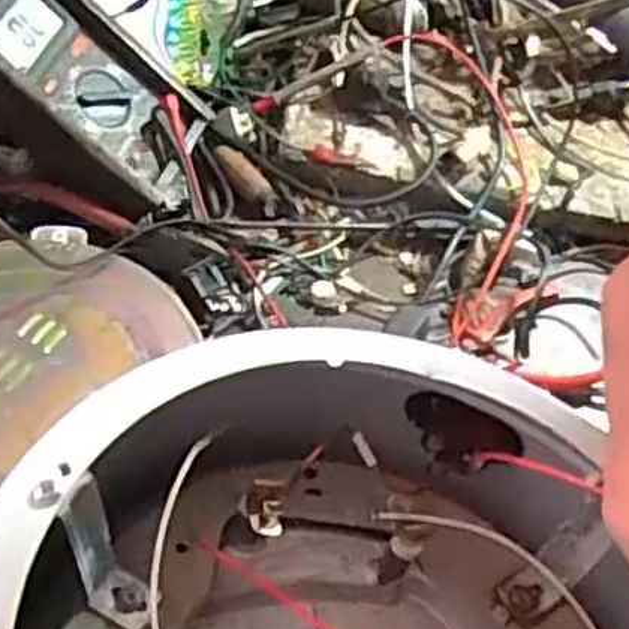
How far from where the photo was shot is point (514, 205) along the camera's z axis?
2.294 ft

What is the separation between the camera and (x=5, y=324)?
0.554m

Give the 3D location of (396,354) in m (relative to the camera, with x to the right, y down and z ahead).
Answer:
(0.029, 0.014, 0.346)

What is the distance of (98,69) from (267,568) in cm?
40.6

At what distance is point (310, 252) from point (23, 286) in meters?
0.202

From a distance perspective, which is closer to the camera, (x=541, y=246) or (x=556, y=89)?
(x=541, y=246)

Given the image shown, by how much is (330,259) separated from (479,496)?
305 mm

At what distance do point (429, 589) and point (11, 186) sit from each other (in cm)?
38.5

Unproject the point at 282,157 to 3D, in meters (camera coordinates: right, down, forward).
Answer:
(-0.025, -0.120, 0.707)

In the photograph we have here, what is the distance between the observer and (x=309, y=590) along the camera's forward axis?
0.353 meters

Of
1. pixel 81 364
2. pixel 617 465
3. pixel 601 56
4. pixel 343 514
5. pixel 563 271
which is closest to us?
pixel 617 465

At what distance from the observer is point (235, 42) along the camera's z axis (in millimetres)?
765

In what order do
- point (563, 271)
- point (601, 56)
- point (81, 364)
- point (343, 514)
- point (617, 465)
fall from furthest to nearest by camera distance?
point (601, 56)
point (563, 271)
point (81, 364)
point (343, 514)
point (617, 465)

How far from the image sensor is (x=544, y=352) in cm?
64.0

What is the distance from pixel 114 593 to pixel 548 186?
494mm

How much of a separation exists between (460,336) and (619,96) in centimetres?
28.9

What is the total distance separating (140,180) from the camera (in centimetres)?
61.7

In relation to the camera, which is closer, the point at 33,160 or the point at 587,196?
the point at 33,160

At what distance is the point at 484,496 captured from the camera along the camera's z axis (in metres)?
0.380

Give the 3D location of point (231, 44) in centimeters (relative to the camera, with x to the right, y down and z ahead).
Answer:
(-6.9, -22.5, 75.9)

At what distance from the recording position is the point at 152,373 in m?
0.326

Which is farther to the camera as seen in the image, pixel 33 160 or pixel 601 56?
pixel 601 56

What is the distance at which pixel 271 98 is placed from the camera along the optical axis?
73.2cm
